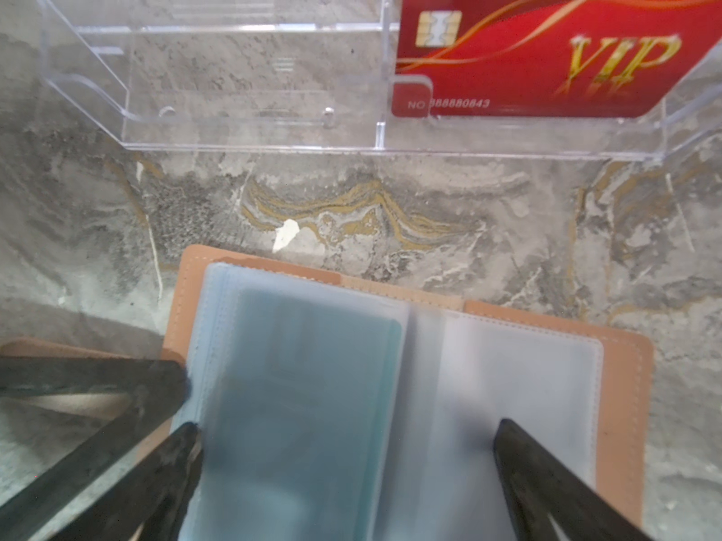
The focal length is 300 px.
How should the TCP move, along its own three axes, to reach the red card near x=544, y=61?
Right 6.0 cm / up 9.8 cm / forward 4.2 cm
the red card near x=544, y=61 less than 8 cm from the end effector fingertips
No
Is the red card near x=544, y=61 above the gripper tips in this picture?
Yes
